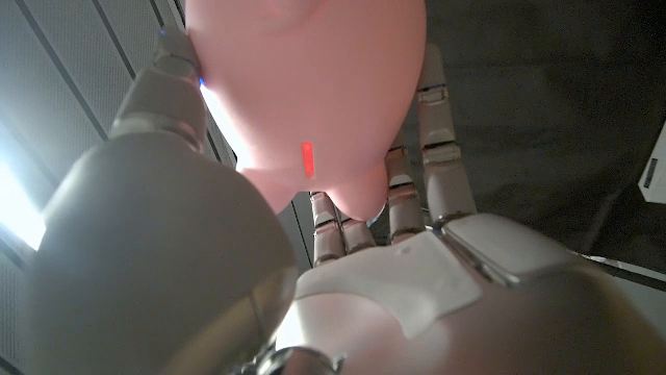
How far is point 71,33 from where the picture was taken?
[1] 0.527m
[2] 0.285m
[3] 0.975m
-> [1]
Is point 56,15 more than 1m from where the picture was taken?
[1] No
[2] Yes
-> [1]
camera to point 61,74 distance pls
[1] 1.149m
[2] 0.528m
-> [2]
How far is point 488,48 from where the picture was taken?
[1] 0.247m
[2] 0.131m
[3] 0.465m
-> [3]
How far apart, point to point, are point 519,70 and point 61,74?
[1] 0.992m
[2] 0.574m
-> [1]
